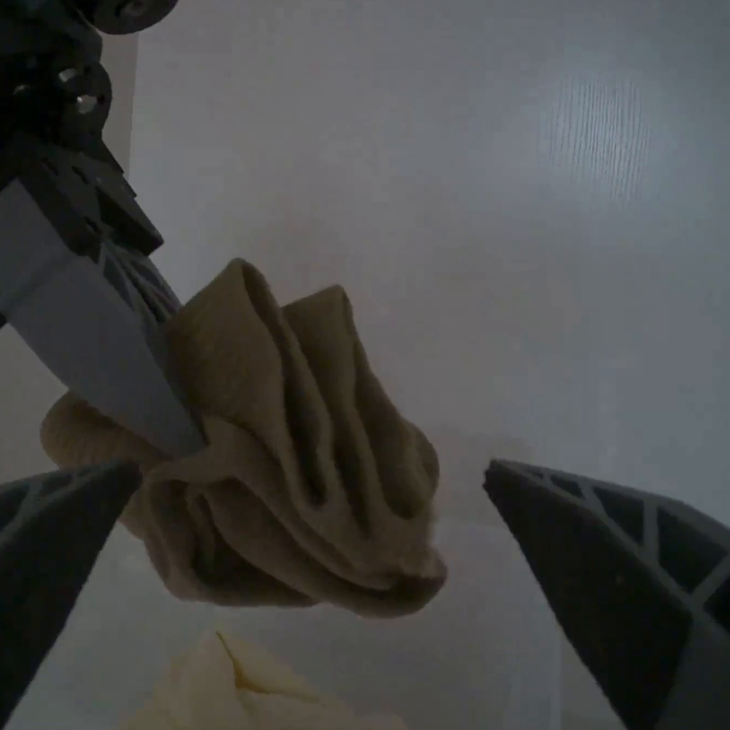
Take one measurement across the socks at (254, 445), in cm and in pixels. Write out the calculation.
Real size ≈ 8.2 cm
Edges: (171, 341), (391, 617)
Size in the image = √((391 − 171)² + (617 − 341)²) = 353 px
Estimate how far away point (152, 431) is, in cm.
12.7
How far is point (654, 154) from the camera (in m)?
0.413
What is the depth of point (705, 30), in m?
0.388
